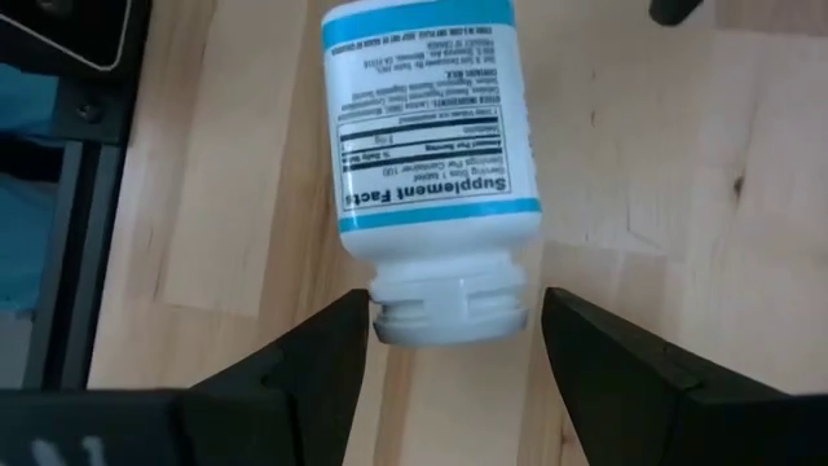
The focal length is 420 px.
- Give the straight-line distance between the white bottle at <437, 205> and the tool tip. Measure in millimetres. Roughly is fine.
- About 32 mm.
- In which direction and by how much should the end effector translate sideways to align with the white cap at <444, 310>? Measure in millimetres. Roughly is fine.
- 5 mm left, approximately.
